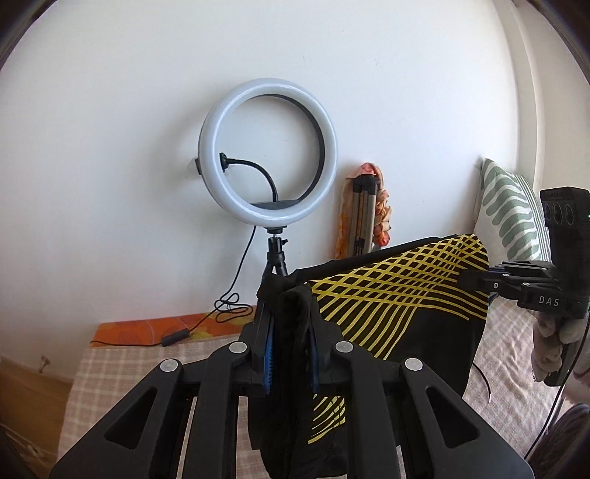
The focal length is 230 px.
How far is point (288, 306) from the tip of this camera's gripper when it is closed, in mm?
38

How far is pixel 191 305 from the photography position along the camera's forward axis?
479 mm

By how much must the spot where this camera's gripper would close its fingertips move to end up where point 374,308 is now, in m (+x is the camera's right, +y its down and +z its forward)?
(0.054, 0.007, 0.004)

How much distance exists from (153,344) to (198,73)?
21.48 inches

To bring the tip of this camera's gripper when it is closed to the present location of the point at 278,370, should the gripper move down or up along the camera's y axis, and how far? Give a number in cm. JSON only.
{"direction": "down", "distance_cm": 2.1}

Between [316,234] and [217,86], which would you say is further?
[316,234]

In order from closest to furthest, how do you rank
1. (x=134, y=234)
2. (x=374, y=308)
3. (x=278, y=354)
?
1. (x=278, y=354)
2. (x=374, y=308)
3. (x=134, y=234)

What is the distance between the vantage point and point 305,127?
386 mm

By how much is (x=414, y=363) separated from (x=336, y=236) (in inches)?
17.96

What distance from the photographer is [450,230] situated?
25.46 inches

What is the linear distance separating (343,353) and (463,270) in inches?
6.68

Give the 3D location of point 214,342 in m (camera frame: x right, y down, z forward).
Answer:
(-0.151, 0.195, 0.401)

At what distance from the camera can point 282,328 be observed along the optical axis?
9.1 centimetres

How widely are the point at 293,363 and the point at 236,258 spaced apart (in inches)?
15.49

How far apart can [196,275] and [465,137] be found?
0.87 meters

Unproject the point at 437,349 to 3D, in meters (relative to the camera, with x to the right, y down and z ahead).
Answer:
(0.125, 0.090, 0.148)

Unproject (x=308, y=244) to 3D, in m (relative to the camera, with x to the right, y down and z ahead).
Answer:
(0.038, 0.000, 0.497)

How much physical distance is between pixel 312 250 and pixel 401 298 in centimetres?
36.8

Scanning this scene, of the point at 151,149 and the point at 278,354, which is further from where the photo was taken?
the point at 151,149

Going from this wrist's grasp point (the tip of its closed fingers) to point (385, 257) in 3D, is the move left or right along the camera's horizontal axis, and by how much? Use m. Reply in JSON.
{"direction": "right", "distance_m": 0.062}

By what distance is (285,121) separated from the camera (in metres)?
0.37

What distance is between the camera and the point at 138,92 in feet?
0.89

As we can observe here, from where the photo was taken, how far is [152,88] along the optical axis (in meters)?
0.28

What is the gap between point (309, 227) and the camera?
482 millimetres

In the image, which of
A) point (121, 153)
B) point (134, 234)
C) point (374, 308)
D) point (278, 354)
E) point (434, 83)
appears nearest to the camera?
point (278, 354)

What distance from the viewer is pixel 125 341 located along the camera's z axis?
1.250 feet

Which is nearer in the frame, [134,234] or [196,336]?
[134,234]
